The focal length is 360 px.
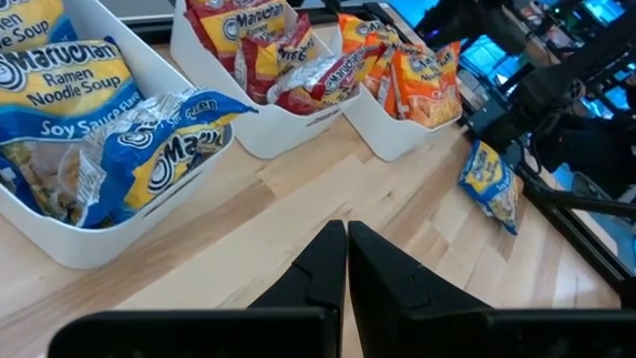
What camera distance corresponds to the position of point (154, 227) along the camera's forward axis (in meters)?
0.28

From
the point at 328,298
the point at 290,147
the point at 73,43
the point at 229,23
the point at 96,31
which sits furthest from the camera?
the point at 290,147

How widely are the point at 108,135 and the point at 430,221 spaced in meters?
0.41

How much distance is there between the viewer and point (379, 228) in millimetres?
423

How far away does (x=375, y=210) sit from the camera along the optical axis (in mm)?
437

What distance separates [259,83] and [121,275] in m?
0.21

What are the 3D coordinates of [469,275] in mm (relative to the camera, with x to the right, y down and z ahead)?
(194, 124, 463)

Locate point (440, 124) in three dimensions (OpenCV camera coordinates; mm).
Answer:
(163, -72, 478)

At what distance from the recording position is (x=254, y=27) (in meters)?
0.36

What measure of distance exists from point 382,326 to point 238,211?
0.28 meters

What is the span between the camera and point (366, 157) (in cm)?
48.9

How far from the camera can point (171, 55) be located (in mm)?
391

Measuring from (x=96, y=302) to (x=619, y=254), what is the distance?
2.992 ft

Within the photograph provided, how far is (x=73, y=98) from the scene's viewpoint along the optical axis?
23.5 cm

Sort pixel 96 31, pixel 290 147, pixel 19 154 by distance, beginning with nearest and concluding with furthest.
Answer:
pixel 19 154 → pixel 96 31 → pixel 290 147

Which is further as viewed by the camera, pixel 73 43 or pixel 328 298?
pixel 73 43

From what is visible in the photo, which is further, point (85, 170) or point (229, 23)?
point (229, 23)

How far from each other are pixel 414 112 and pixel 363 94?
6.9 cm

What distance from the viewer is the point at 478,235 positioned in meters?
0.53

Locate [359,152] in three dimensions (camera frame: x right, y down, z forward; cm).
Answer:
(5.6, -3.6, 48.8)

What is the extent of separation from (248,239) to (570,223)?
66.4 centimetres

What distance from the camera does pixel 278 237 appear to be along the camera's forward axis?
0.34 meters
